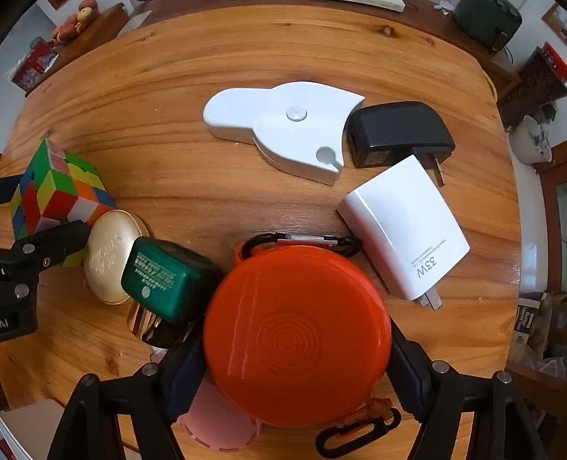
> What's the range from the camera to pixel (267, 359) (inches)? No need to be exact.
3 in
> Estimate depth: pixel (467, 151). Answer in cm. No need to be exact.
13 cm
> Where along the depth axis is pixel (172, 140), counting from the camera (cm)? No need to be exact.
13 cm
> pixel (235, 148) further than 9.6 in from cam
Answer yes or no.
No
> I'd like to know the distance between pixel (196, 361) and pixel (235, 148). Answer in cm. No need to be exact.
11 cm
